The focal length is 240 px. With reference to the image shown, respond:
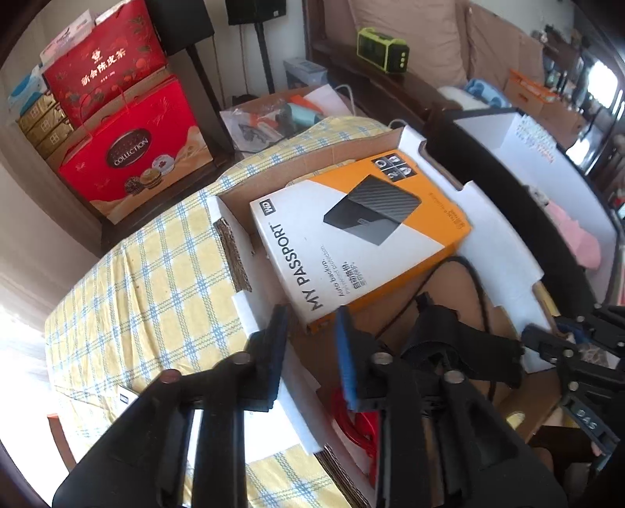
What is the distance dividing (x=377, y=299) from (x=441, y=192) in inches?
3.92

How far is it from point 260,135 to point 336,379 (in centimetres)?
54.6

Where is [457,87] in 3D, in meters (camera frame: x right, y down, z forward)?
(0.565, -0.634, 0.635)

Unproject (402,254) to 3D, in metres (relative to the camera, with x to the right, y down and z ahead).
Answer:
(0.058, 0.001, 0.146)

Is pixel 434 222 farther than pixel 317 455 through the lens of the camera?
Yes

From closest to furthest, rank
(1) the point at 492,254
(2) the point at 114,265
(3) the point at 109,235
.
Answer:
(1) the point at 492,254
(2) the point at 114,265
(3) the point at 109,235

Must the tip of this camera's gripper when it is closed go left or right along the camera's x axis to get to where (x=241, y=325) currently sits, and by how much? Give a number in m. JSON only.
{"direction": "left", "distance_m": 0.053}

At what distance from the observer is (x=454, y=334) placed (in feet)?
0.410

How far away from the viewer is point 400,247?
14.9 cm

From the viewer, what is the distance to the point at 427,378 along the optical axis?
0.067 metres

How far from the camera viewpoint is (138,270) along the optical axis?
0.204 meters

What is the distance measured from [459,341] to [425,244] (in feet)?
0.225

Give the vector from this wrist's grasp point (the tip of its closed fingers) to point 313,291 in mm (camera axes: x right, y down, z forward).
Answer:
(2, -12, 8)

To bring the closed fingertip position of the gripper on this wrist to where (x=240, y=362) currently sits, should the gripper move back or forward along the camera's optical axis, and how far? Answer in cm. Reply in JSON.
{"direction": "back", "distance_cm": 5.6}

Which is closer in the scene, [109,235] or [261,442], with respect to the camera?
[261,442]

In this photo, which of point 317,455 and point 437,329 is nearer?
point 317,455

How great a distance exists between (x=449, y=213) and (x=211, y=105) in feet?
2.599

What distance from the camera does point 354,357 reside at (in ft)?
0.258

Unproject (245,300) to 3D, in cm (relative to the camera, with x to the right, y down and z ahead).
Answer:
(-3.3, 2.5, 11.9)

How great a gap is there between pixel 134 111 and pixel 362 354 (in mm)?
536

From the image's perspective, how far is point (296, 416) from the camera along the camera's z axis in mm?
91

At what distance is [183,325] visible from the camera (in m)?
0.178

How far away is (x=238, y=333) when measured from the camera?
0.568 feet

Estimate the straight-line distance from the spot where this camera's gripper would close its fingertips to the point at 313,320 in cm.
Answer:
0.4

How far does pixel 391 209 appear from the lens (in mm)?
163

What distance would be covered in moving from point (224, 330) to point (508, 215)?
0.323 meters

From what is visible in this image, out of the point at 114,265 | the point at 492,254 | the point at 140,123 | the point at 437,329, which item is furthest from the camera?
the point at 140,123
